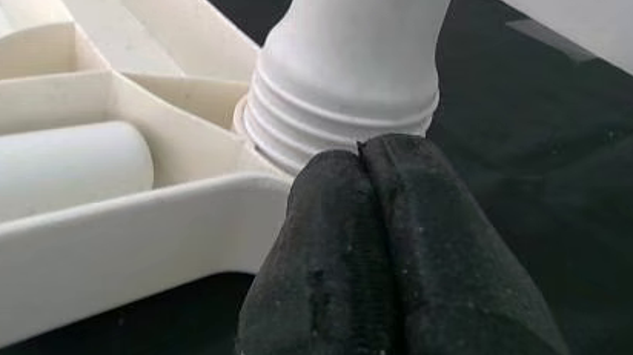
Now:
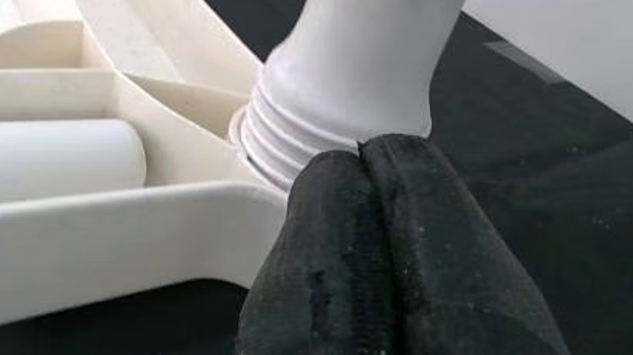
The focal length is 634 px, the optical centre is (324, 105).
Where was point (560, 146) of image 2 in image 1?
[594, 131]
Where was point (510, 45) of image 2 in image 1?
[535, 22]
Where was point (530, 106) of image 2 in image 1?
[560, 89]
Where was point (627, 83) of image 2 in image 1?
out of view
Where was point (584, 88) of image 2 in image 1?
[617, 65]
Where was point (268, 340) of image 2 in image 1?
on the gripper
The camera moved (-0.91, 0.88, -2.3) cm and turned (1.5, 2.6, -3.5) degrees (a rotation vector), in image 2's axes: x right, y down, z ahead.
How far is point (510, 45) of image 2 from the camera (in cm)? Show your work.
Match in image 1: (535, 22)
Lens distortion: small
Corrected for the turn = (535, 22) rotated by (-1.5, -2.6, 3.5) degrees = (507, 52)
Shift in y = 52 - 45 = 7 px, too small to triangulate
Depth: about 52.9 cm
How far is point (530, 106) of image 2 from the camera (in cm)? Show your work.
Match in image 1: (560, 89)
Lens distortion: small
Corrected for the turn = (560, 89) rotated by (-1.5, -2.6, 3.5) degrees = (528, 119)
Shift in y = 119 - 106 = 13 px
Pixels from centre = 119 - 105 = 14 px
Depth = (focal length * move down - pixels from centre * move ahead) / shift = (634 * 0.88 - 14 * (-2.3)) / 13 = (557.92 - (-32.2)) / 13 = 590.12 / 13 = 45.4 cm
